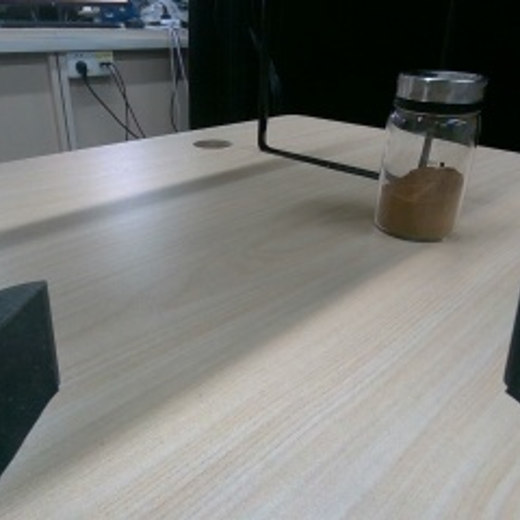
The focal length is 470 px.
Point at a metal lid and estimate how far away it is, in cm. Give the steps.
Pixel: (447, 87)
Edges: (397, 86), (484, 86)
Apparent size = 484 - 397 = 87 px
Actual size ≈ 5.2 cm
Distance from the camera = focal length × actual size / apparent size = 470 × 5.2 / 87 = 28.1 cm
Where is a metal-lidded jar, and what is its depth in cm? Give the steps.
Pixel: (436, 118)
Edges: (416, 238), (441, 73)
Apparent size = √((441 - 416)² + (238 - 73)²) = 167 px
Actual size ≈ 10.8 cm
Distance from the camera = focal length × actual size / apparent size = 470 × 10.8 / 167 = 30.4 cm
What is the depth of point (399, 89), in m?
0.308
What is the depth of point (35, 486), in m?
0.153
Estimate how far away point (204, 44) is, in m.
1.533
